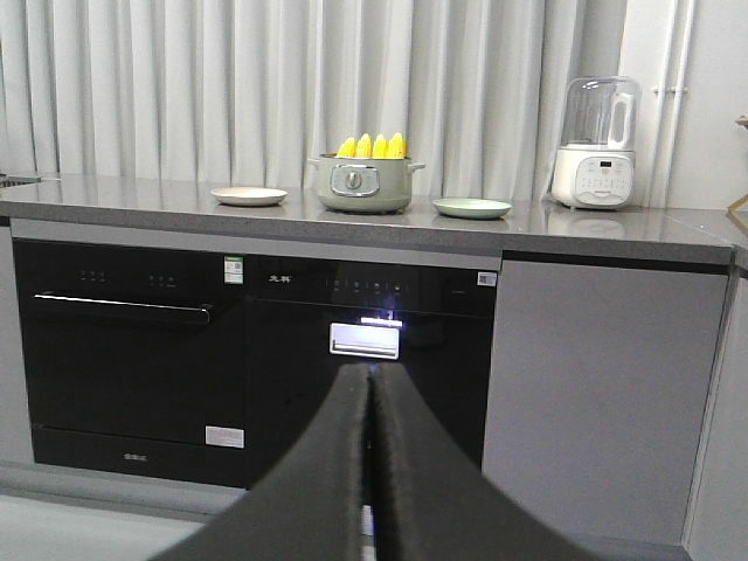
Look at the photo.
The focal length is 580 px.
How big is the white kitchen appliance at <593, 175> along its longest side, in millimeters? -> 354 millimeters
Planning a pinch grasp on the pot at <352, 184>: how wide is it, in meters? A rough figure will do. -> 0.13 meters
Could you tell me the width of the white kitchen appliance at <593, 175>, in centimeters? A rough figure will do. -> 20 centimeters
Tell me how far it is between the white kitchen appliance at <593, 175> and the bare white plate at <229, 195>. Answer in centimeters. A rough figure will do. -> 96 centimeters
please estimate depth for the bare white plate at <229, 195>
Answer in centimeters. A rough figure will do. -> 146 centimeters
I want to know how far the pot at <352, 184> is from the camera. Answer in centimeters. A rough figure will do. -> 136 centimeters
